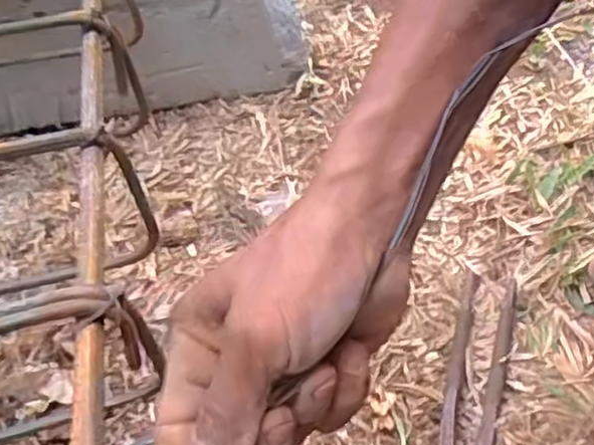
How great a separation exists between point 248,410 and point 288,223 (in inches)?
2.64

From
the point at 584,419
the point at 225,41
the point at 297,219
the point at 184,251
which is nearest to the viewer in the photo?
the point at 297,219

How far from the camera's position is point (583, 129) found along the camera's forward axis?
0.661 meters

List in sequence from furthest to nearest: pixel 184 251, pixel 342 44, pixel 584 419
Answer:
pixel 342 44, pixel 184 251, pixel 584 419

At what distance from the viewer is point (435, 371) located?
0.541m

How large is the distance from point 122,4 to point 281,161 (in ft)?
0.652

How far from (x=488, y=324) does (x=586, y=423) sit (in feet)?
0.367

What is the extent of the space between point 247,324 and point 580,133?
20.53 inches

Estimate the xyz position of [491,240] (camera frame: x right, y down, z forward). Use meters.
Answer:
(0.173, 0.017, 0.603)

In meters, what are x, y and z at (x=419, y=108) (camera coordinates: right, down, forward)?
(0.050, -0.047, 0.281)

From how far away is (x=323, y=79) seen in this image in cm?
76.5

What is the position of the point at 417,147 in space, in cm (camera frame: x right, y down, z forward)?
(4.9, -3.1, 28.1)

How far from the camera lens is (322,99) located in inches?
29.73

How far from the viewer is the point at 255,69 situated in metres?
0.748

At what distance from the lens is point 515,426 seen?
0.492 metres

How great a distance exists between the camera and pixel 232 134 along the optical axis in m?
0.738

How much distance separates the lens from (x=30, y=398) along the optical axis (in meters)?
0.572

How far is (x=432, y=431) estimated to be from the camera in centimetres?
51.2

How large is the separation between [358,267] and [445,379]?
1.004ft

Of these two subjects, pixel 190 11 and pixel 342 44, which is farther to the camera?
pixel 342 44

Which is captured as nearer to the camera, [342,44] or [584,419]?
[584,419]

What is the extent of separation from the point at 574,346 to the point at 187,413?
0.355 m

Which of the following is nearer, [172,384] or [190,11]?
[172,384]
